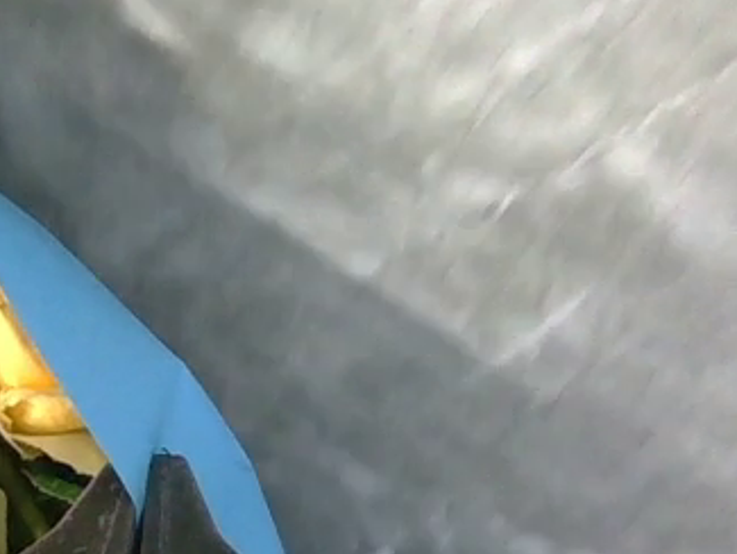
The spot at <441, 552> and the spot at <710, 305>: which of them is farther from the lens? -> The spot at <441, 552>
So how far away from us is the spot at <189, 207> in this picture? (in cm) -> 19.3 cm
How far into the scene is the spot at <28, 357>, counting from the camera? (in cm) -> 15.0 cm
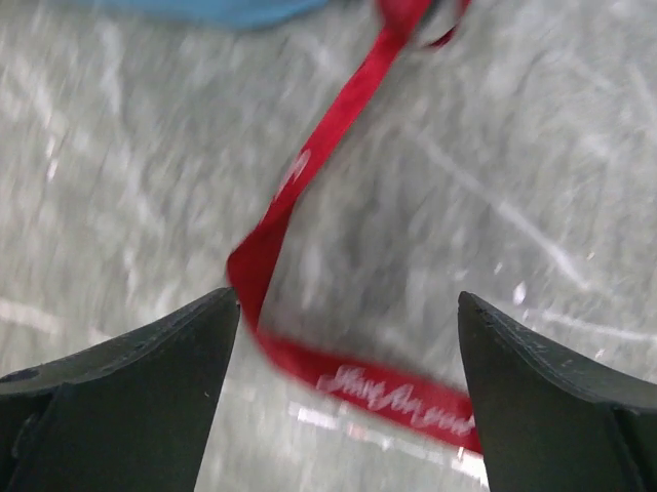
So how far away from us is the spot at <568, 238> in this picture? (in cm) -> 19.8 cm
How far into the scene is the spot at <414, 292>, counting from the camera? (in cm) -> 20.3 cm
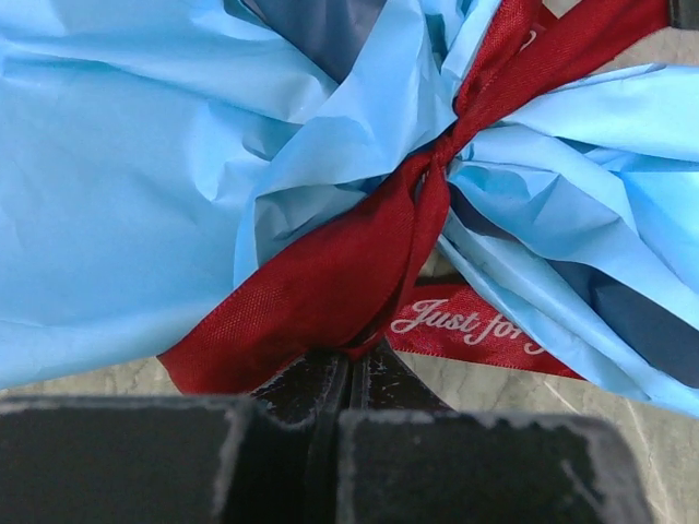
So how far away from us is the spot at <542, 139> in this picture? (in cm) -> 11.8 cm
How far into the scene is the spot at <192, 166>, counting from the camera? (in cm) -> 15.0 cm
